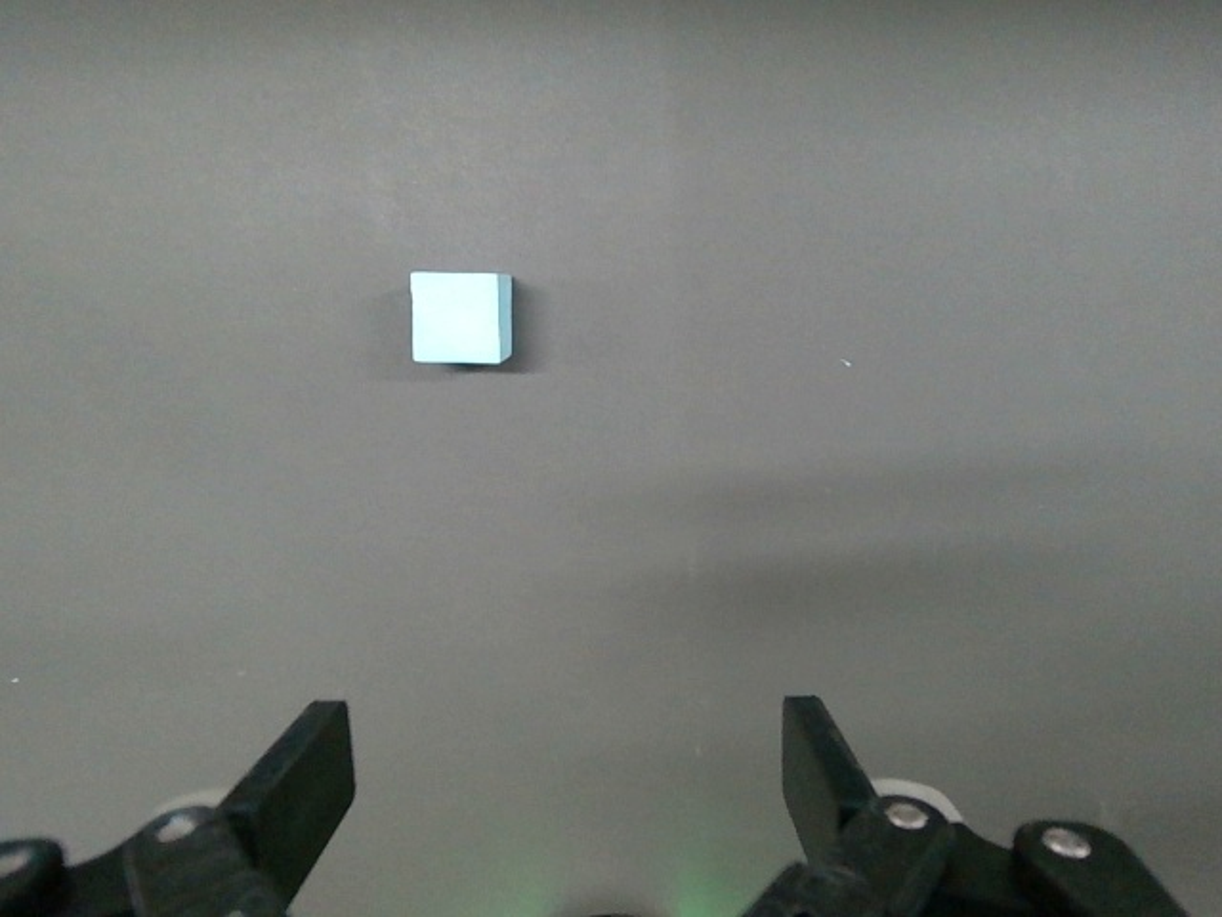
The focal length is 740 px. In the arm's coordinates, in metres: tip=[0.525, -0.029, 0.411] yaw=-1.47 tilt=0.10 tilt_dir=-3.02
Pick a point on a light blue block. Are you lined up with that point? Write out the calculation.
Light blue block: pixel (461, 310)
Spot straight below the gripper: (602, 445)
Offset right in the picture ≈ -0.090 m
Offset up in the picture ≈ 0.103 m
Picture right, in the arm's axes = (cos(yaw), sin(yaw)) = (cos(-1.47), sin(-1.47)) = (0.101, -0.995)
Picture up, in the arm's axes = (-sin(yaw), cos(yaw)) = (0.995, 0.101)
Move = offset right × picture right + offset up × picture up = -0.090 × (0.101, -0.995) + 0.103 × (0.995, 0.101) = (0.093, 0.100) m
Target = tip + move = (0.525, -0.029) + (0.093, 0.100) = (0.618, 0.071) m
Length of the move = √(0.093² + 0.100²) = 0.137 m
Lined up (within 0.02 m)? 0.137 ≥ 0.02, so no
